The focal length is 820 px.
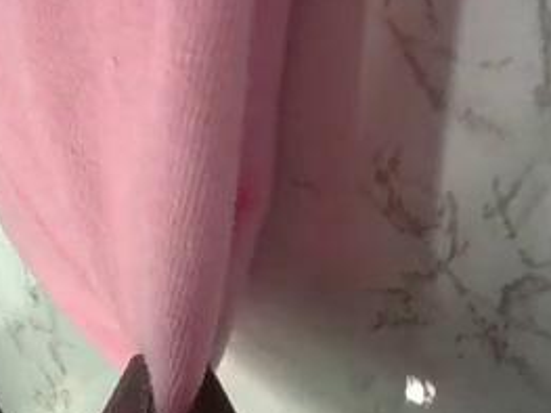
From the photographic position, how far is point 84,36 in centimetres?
12.6

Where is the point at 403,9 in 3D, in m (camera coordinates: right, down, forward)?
(0.013, -0.021, 0.089)

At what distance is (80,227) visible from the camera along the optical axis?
16.2cm

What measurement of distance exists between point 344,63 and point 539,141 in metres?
0.027

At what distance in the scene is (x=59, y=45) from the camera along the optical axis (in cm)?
13.5

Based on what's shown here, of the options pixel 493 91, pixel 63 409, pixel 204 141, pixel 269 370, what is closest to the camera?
pixel 493 91

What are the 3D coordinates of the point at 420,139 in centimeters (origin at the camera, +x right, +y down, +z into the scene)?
(1.6, -0.7, 9.6)

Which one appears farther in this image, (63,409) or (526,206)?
(63,409)

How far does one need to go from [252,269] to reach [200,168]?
0.125 feet

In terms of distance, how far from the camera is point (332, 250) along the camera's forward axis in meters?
0.119

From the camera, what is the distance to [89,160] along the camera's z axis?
145 mm

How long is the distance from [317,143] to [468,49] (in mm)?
30

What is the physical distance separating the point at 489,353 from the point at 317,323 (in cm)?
3.5

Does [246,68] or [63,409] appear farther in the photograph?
[63,409]

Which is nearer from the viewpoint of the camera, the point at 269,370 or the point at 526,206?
the point at 526,206

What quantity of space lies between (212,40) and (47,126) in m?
0.068

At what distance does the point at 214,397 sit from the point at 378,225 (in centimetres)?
3.5

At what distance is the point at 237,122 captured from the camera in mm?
106

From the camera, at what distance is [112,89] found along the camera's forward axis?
0.125 m

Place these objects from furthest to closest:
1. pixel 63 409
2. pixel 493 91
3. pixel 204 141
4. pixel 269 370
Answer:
pixel 63 409
pixel 269 370
pixel 204 141
pixel 493 91

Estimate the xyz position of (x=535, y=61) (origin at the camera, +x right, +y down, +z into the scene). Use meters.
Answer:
(0.024, -0.013, 0.079)

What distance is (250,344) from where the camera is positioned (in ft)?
0.508

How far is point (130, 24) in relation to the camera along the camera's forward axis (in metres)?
0.111
